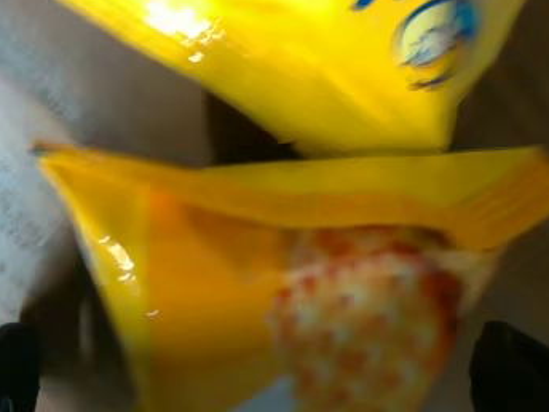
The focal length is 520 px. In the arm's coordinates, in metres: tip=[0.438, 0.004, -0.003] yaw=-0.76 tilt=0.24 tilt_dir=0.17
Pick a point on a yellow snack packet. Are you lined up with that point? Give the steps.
Yellow snack packet: pixel (292, 272)
Spot straight below the gripper: (240, 340)
Error right in the image ~ 0.001 m
Error up in the image ~ 0.031 m
Image right, in the arm's axes = (cos(yaw), sin(yaw)) = (cos(-0.76), sin(-0.76)) = (0.725, -0.689)
Image up, in the arm's axes = (-sin(yaw), cos(yaw)) = (0.689, 0.725)
Move = error right * image right + error up * image up = 0.001 * (0.725, -0.689) + 0.031 * (0.689, 0.725) = (0.022, 0.022) m
New position = tip + move = (0.438, 0.004) + (0.022, 0.022) = (0.460, 0.026) m
Distance to move = sqrt(0.022**2 + 0.022**2) = 0.031 m
Lined up (within 0.02 m)? 0.031 >= 0.02, so no
